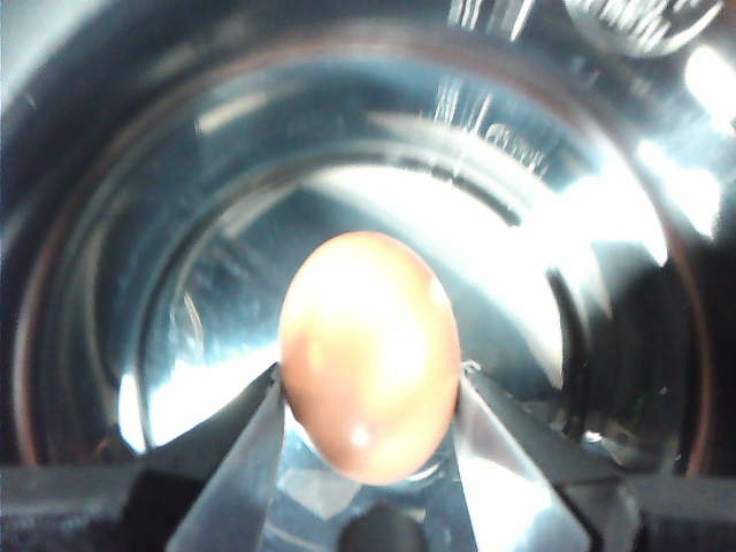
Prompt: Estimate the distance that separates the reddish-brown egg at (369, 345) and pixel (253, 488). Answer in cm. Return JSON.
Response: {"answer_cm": 3.7}

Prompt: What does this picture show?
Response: A gripper holds a brown egg over a shiny, round metal container, seen from above.

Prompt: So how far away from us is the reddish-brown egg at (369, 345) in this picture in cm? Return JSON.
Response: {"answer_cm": 10.9}

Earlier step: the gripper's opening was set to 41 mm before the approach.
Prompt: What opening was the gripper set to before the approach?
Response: It was set to 41 mm.

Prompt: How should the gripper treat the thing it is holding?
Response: It should hold it gently and set it down slowly, because the shell can crack.

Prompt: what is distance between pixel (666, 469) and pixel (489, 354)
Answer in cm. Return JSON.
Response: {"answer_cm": 6.3}

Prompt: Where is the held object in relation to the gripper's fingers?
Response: It is between the two fingers.

